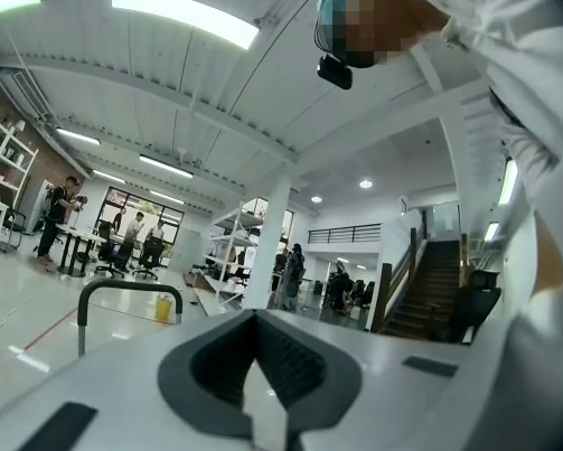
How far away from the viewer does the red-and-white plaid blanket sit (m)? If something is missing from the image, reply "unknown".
unknown
depth of the cart handle
Answer in m. If something is missing from the image, reply "unknown".
0.53
which one is more distant the spot at [179, 162] or the spot at [320, 139]
spot at [179, 162]
